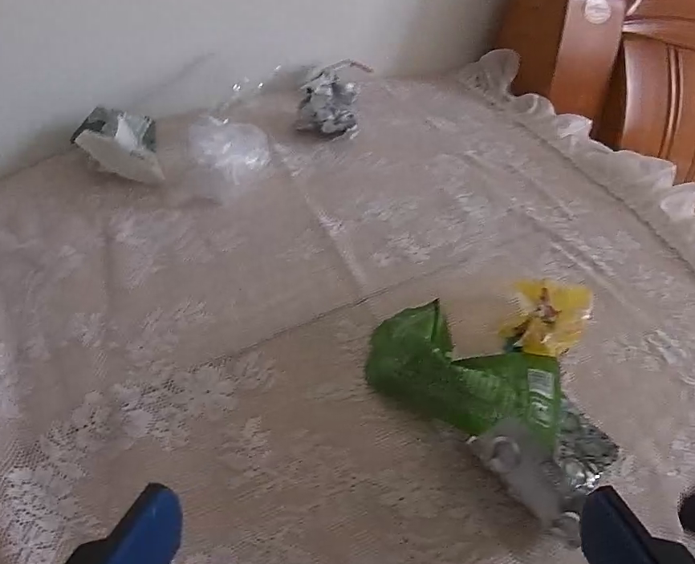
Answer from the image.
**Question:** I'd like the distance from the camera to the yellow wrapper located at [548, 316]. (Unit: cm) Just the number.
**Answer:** 25.6

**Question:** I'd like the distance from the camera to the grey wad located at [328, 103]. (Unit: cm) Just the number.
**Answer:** 40.0

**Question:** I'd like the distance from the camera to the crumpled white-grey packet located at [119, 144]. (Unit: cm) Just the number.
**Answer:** 33.5

